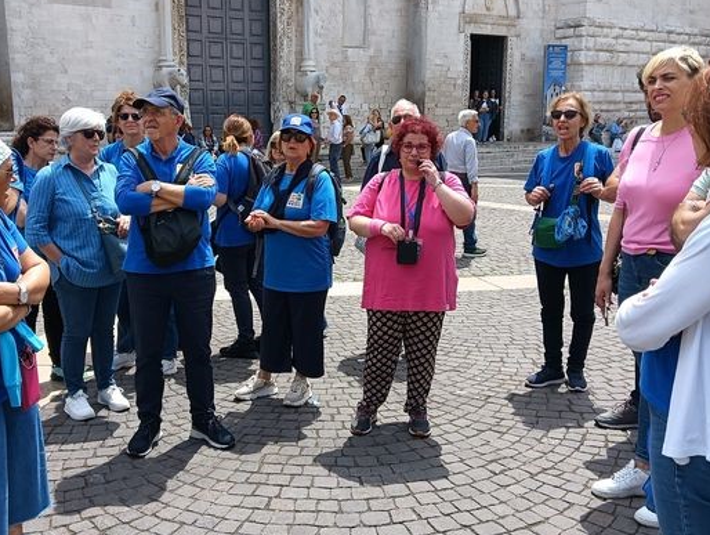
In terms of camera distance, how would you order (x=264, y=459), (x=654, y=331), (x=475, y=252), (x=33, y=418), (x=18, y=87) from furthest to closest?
(x=18, y=87) > (x=475, y=252) > (x=264, y=459) > (x=33, y=418) > (x=654, y=331)

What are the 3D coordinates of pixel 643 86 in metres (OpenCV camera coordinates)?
(1.49, -0.94, 3.85)

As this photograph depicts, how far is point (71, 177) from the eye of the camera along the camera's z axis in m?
4.41

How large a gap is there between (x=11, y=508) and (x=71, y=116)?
2392 mm

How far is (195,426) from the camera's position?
4187 mm

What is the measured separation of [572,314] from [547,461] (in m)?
1.27

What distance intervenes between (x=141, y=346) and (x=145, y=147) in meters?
1.14

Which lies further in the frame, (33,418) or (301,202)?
(301,202)

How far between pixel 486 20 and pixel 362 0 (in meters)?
4.45

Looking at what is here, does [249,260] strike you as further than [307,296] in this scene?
Yes

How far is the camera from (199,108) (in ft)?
56.8

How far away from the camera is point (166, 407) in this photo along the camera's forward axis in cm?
471

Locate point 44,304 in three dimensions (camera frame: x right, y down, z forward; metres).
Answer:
(-2.14, 0.26, 4.93)

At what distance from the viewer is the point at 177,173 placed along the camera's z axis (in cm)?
402

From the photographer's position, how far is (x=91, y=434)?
14.0ft

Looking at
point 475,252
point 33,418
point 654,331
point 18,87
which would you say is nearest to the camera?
point 654,331

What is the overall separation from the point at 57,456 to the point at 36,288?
5.29 feet

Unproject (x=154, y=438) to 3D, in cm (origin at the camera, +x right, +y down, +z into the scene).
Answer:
(-112, 95, 404)

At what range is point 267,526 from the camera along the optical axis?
3.34 meters

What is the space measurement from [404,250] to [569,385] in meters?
1.80

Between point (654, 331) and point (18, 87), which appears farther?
point (18, 87)

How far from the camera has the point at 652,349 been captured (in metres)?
2.11

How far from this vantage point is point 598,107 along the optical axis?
23.8m
